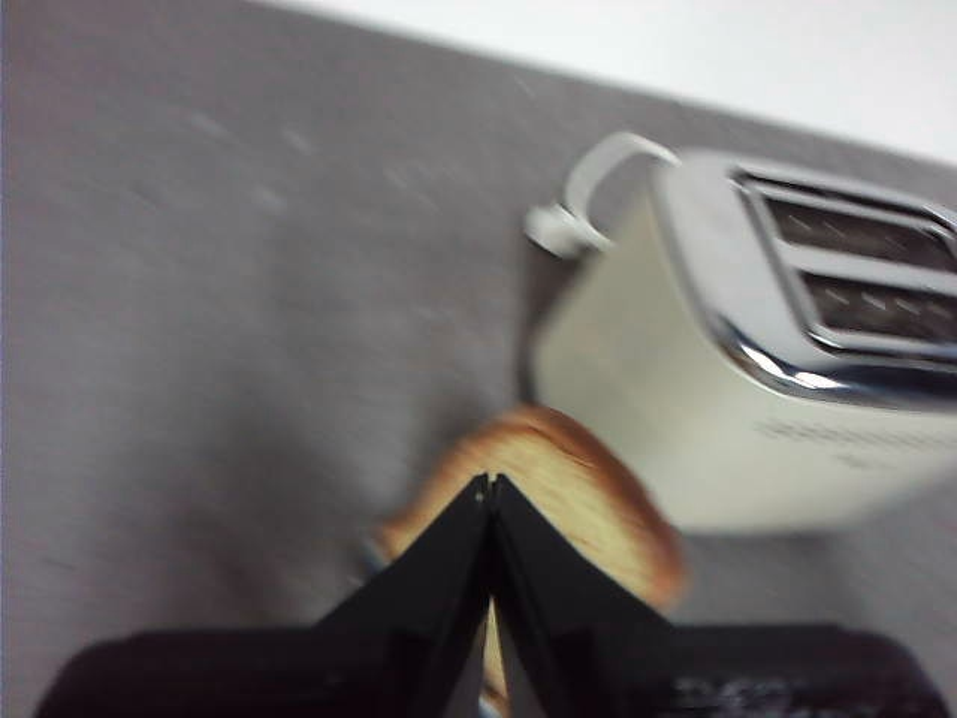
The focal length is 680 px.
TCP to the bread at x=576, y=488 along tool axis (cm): 11.6
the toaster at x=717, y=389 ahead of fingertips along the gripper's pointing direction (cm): 15.1
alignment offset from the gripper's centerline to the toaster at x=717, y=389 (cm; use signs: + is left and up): (-9.7, -4.1)
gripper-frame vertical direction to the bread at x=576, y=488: down
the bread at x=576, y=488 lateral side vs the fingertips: right
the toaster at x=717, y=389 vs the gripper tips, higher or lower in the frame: higher
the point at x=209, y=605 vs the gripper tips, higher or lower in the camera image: lower
